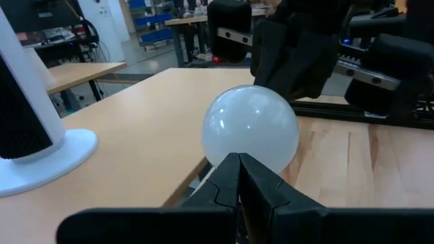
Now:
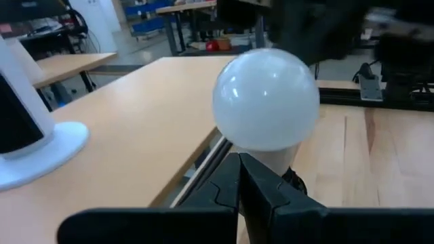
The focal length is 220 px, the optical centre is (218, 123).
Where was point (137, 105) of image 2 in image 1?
[145, 114]
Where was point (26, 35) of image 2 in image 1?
[40, 43]
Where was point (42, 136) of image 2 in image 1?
[51, 142]
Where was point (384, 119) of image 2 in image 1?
[387, 136]
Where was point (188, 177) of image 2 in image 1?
[193, 188]
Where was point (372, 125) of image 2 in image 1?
[375, 141]
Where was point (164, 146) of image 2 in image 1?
[170, 156]
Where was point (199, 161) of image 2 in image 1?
[204, 171]
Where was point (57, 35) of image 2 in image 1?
[69, 44]
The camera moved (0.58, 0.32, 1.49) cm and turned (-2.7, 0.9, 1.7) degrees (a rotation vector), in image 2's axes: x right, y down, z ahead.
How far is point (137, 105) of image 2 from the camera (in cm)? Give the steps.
Match in image 1: (145, 114)
Lens distortion: small
With the camera's turn undone = (145, 114) rotated by (2.7, -0.9, -1.7) degrees = (141, 106)
Shift in x = 141 - 137 = 4 px, too small to triangulate
Depth ≈ 79.5 cm
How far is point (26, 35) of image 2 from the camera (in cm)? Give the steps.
Match in image 1: (40, 43)
Lens distortion: small
With the camera's turn undone = (40, 43) rotated by (2.7, -0.9, -1.7) degrees = (28, 35)
Shift in x = 28 - 26 = 2 px, too small to triangulate
Depth ≈ 186.7 cm
